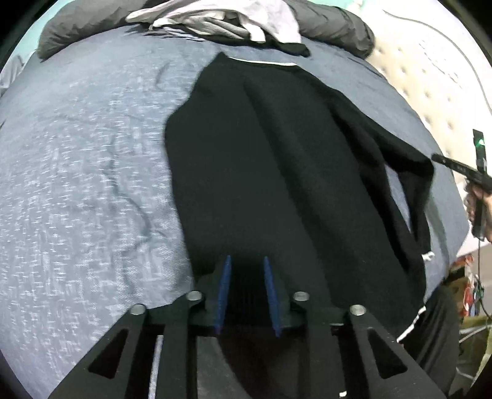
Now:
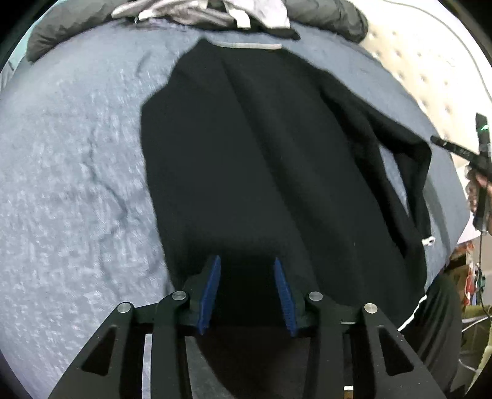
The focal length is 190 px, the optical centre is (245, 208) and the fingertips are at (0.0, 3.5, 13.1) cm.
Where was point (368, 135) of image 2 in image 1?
[374, 154]
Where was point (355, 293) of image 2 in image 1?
[363, 303]
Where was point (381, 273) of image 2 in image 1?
[385, 284]
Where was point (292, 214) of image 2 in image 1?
[305, 225]
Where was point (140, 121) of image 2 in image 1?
[163, 135]
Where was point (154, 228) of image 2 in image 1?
[180, 243]
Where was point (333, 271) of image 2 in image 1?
[343, 282]
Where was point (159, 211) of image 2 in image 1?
[185, 225]
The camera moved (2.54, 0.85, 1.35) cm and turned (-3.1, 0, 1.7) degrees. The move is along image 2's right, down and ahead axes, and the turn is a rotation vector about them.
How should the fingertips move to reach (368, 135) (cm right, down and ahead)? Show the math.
Match in image 1: (374, 154)
Lens distortion: too large to triangulate
Estimated depth: about 23.7 cm
Right of the camera: about 19.3 cm
Down from the camera: about -11.5 cm
Offset = (right, down, depth) - fingertips = (19.3, -11.5, 23.7) - (0.0, 3.5, 13.1) = (19.3, -15.0, 10.6) cm
Is that point where the fingertips would close? no
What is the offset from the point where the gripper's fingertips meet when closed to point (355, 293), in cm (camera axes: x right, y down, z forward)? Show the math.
Match in image 1: (363, 303)
Lens distortion: too large to triangulate
Estimated depth: about 16.6 cm
Right of the camera: about 11.9 cm
Down from the camera: about 9.3 cm
Offset = (right, down, depth) - fingertips = (11.9, 9.3, 16.6) - (0.0, 3.5, 13.1) = (11.9, 5.8, 3.5) cm
Is that point where the fingertips would close? no
